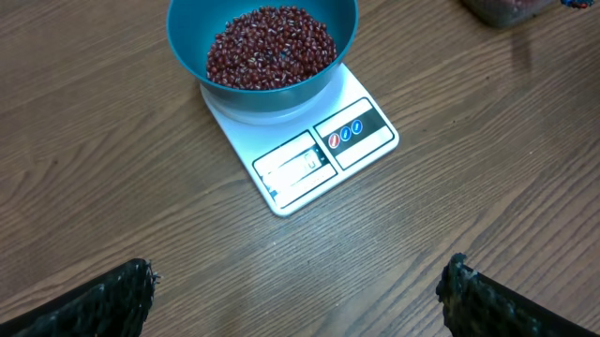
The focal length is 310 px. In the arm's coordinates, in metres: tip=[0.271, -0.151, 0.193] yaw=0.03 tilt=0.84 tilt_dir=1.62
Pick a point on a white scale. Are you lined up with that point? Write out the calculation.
White scale: pixel (305, 146)
Where the gripper would land if lowered vertically: (303, 286)
Error right in the picture ≈ 0.001 m
Error up in the picture ≈ 0.132 m
Picture right, in the arm's axes = (cos(yaw), sin(yaw)) = (cos(0.03), sin(0.03)) = (1.000, 0.030)
Picture up, in the arm's axes = (-sin(yaw), cos(yaw)) = (-0.030, 1.000)
Move = error right · picture right + error up · picture up = 0.001 · (1.000, 0.030) + 0.132 · (-0.030, 1.000) = (-0.003, 0.132) m
Target = tip + move = (0.271, -0.151) + (-0.003, 0.132) = (0.268, -0.019) m
Distance to move = √((-0.003)² + 0.132²) = 0.132 m
Lined up (within 0.02 m)? 0.132 ≥ 0.02, so no
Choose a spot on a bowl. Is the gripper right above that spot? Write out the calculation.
Bowl: pixel (197, 17)
Where the gripper would land if lowered vertically: (303, 286)
Error right in the picture ≈ -0.104 m
Error up in the picture ≈ 0.242 m
Picture right, in the arm's axes = (cos(yaw), sin(yaw)) = (cos(0.03), sin(0.03)) = (1.000, 0.030)
Picture up, in the arm's axes = (-sin(yaw), cos(yaw)) = (-0.030, 1.000)
Move = error right · picture right + error up · picture up = -0.104 · (1.000, 0.030) + 0.242 · (-0.030, 1.000) = (-0.111, 0.239) m
Target = tip + move = (0.271, -0.151) + (-0.111, 0.239) = (0.160, 0.088) m
Distance to move = √((-0.111)² + 0.239²) = 0.264 m
Lined up (within 0.02 m)? 0.264 ≥ 0.02, so no
